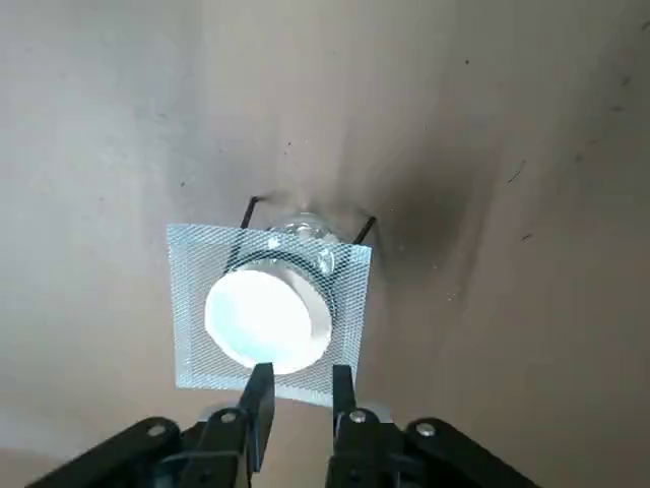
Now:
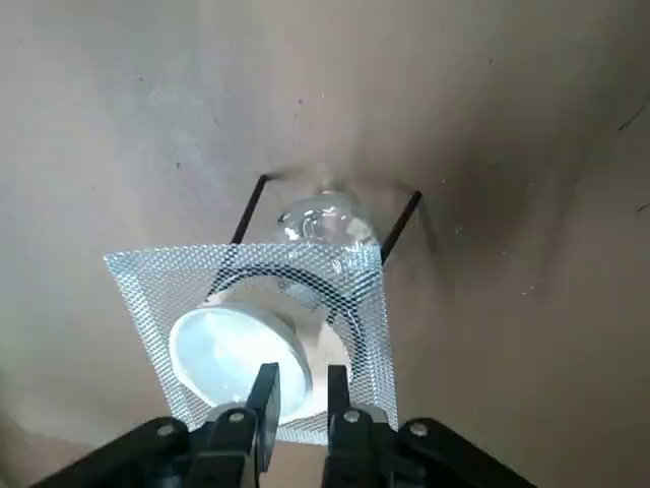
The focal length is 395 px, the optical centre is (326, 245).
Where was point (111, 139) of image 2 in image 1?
[126, 160]
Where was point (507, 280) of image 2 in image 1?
[437, 288]
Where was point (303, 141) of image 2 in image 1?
[288, 173]
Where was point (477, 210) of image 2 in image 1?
[416, 233]
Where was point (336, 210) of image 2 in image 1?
[312, 225]
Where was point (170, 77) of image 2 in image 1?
[186, 116]
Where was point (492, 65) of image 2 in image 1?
[427, 130]
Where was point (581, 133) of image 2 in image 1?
[486, 181]
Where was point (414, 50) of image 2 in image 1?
[375, 115]
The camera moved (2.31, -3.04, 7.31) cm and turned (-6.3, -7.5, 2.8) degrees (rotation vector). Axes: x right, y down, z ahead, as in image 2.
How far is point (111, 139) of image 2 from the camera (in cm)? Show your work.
In image 1: (126, 160)
Lens distortion: small
Corrected for the turn = (126, 160) rotated by (6.3, 7.5, -2.8) degrees = (178, 128)
Shift in x = 178 - 111 = 67 px
Pixels from centre = 178 - 326 = -148 px
Depth = (focal length * move right - pixels from centre * move ahead) / shift = (395 * 2.31 - (-148) * 7.31) / 67 = (912.45 - (-1081.88)) / 67 = 1994.33 / 67 = 29.8 cm
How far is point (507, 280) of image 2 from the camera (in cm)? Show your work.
In image 1: (437, 288)
Lens distortion: small
Corrected for the turn = (437, 288) rotated by (6.3, 7.5, -2.8) degrees = (496, 238)
Shift in y = 238 - 280 = -42 px
Pixels from centre = 238 - 245 = -7 px
Depth = (focal length * move down - pixels from centre * move ahead) / shift = (395 * (-3.04) - (-7) * 7.31) / (-42) = (-1200.8 - (-51.17)) / (-42) = -1149.63 / (-42) = 27.4 cm
